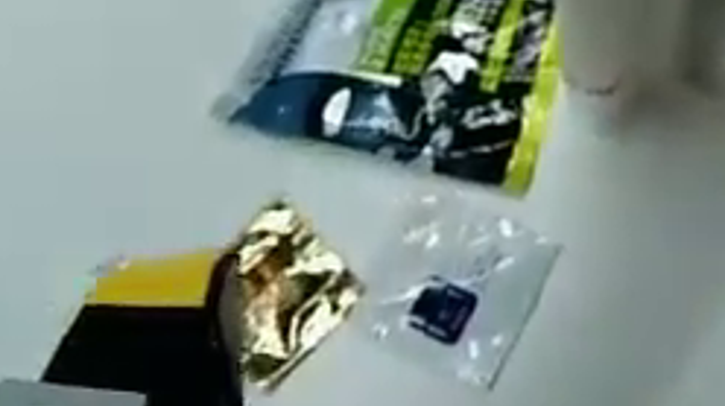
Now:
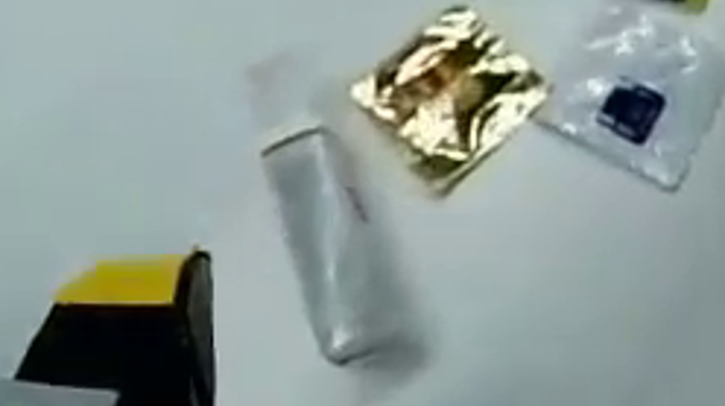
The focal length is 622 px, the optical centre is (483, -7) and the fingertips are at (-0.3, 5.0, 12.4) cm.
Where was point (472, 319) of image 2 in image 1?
out of view
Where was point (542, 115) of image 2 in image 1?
[355, 316]
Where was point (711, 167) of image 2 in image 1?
[532, 364]
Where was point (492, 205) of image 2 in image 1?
[312, 405]
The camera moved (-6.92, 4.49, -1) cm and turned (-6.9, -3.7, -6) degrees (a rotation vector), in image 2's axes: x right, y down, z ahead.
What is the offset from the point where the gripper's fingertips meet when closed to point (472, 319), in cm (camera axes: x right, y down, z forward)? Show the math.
In image 1: out of view, so can't triangulate
Depth ≈ 19.5 cm
Right of the camera ≈ -0.4 cm
Down from the camera ≈ 11.4 cm
From the fingertips = (right, down, depth) − fingertips = (-0.4, 11.4, 19.5) − (-0.3, 5.0, 12.4) = (-0.1, 6.4, 7.1) cm
If I closed now, would that point be between the fingertips? no
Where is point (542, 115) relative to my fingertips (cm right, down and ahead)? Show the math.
In image 1: (355, 316)
Lens distortion: too large to triangulate
Depth ≈ 23.9 cm
Right of the camera = (x − centre x) × depth / focal length = (542 − 483) × 23.9 / 622 = 2.3 cm
Down from the camera = (y − centre y) × depth / focal length = (115 − (-7)) × 23.9 / 622 = 4.7 cm
From the fingertips = (right, down, depth) − fingertips = (2.3, 4.7, 23.9) − (-0.3, 5.0, 12.4) = (2.6, -0.3, 11.5) cm
If I closed now, would that point be between the fingertips? no
